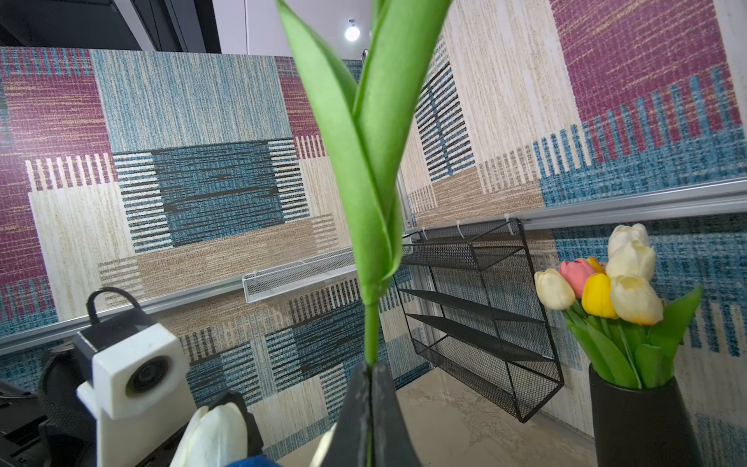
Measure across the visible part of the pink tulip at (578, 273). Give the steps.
Real size ≈ 3.2 cm
Endpoints: (568, 282), (591, 265)
Size in pixels = √((591 - 568)² + (282 - 265)²) = 29 px
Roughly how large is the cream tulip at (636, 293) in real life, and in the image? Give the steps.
Real size ≈ 4.2 cm
Endpoints: (636, 275), (636, 323)
Size in pixels = 323 - 275 = 48 px
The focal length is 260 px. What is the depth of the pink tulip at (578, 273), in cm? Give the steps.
Distance = focal length · real size / size in pixels = 260 · 3.2 / 29 = 28.7 cm
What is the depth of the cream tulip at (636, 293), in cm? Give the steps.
Distance = focal length · real size / size in pixels = 260 · 4.2 / 48 = 22.8 cm
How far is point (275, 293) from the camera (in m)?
0.620
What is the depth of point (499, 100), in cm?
49.0
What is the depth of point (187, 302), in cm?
59.1
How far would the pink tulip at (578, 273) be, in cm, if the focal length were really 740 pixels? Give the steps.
Distance = focal length · real size / size in pixels = 740 · 3.2 / 29 = 81.7 cm
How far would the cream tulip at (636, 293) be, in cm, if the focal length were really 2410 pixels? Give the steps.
Distance = focal length · real size / size in pixels = 2410 · 4.2 / 48 = 210.9 cm
